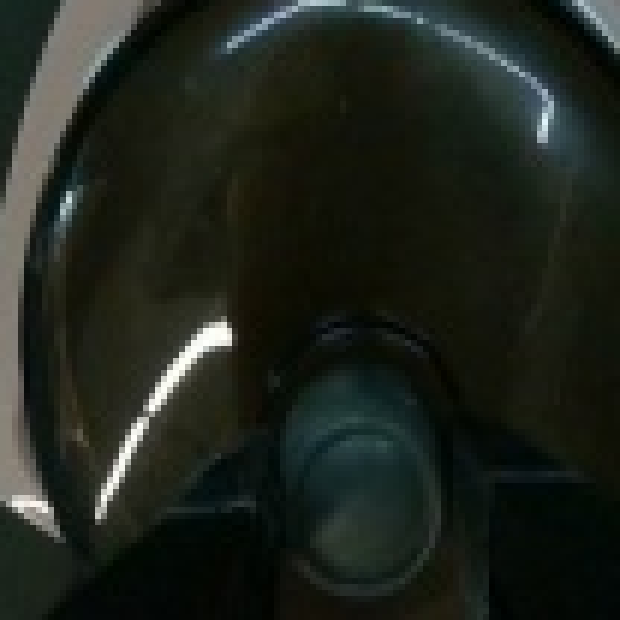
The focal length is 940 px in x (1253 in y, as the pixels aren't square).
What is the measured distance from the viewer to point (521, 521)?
0.346 ft

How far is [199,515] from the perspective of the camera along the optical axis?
0.361 ft

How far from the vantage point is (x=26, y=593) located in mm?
239

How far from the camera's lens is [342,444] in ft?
0.394

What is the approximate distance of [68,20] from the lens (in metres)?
0.183

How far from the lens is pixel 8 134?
0.664 feet

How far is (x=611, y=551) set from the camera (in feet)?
0.315

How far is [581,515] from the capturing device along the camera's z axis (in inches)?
4.08
